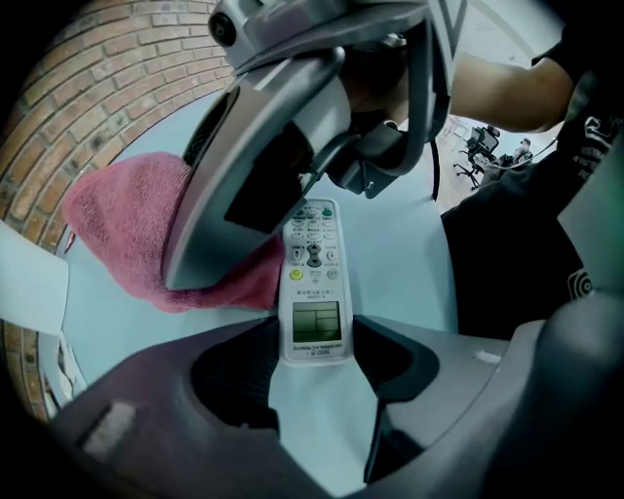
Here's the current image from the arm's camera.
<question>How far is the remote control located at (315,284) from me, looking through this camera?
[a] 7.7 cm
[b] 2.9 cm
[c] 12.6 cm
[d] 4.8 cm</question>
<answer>a</answer>
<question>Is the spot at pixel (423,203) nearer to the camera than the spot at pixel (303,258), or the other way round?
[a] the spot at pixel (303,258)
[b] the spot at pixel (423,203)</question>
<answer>a</answer>
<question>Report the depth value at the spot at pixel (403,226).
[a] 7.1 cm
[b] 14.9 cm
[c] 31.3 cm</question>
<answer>b</answer>
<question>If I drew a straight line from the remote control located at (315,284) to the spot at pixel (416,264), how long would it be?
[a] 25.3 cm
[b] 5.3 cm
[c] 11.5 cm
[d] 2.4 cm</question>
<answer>c</answer>
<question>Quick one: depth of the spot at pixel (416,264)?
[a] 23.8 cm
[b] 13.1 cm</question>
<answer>b</answer>
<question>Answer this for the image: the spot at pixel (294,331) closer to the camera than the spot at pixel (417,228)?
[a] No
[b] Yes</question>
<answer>b</answer>
